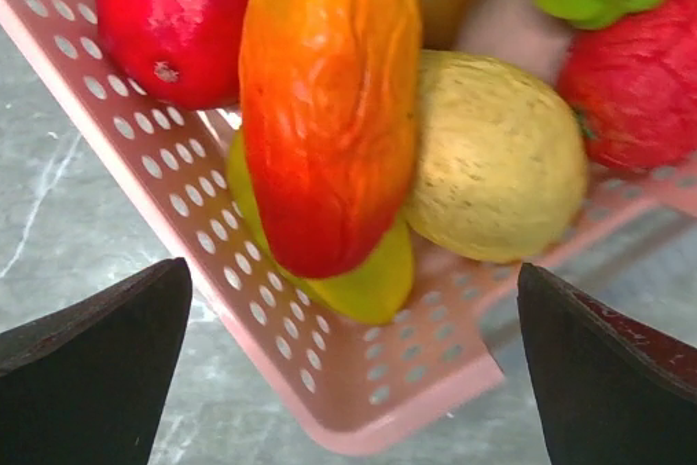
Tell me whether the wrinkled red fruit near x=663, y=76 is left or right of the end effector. right
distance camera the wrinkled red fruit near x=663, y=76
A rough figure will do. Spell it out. nineteen centimetres
